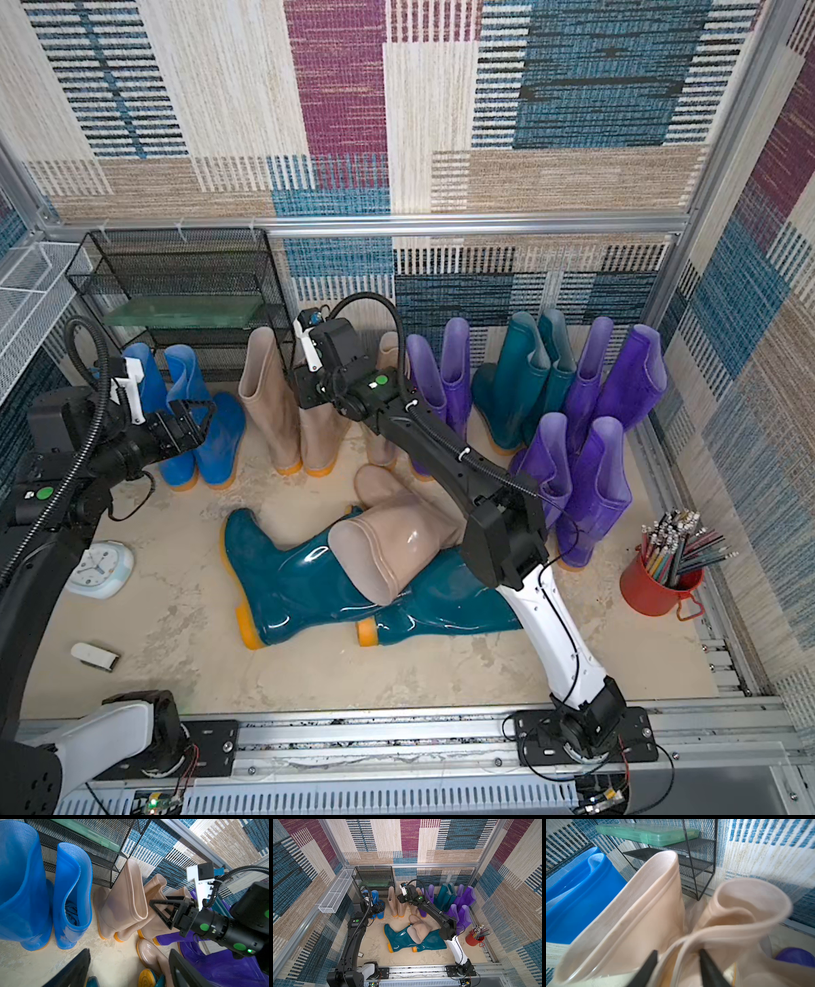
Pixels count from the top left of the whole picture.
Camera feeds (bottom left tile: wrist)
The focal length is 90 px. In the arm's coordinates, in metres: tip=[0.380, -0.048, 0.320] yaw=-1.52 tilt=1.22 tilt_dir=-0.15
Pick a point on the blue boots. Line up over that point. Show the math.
Blue boots: at (29, 884)
Going straight down, the gripper lands at: (85, 974)
Offset right in the picture ≈ -0.129 m
Offset up in the picture ≈ 0.075 m
Picture right, in the arm's axes = (cos(yaw), sin(yaw)) = (cos(-1.52), sin(-1.52)) = (0.051, -0.999)
Picture up, in the arm's axes = (-sin(yaw), cos(yaw)) = (0.999, 0.051)
Move = offset right × picture right + offset up × picture up = -0.129 × (0.051, -0.999) + 0.075 × (0.999, 0.051) = (0.068, 0.133) m
Target = tip + move = (0.380, -0.048) + (0.068, 0.133) = (0.448, 0.085) m
Distance to move = √(0.068² + 0.133²) = 0.149 m
Already lined up (within 0.02 m)? 0.149 ≥ 0.02, so no
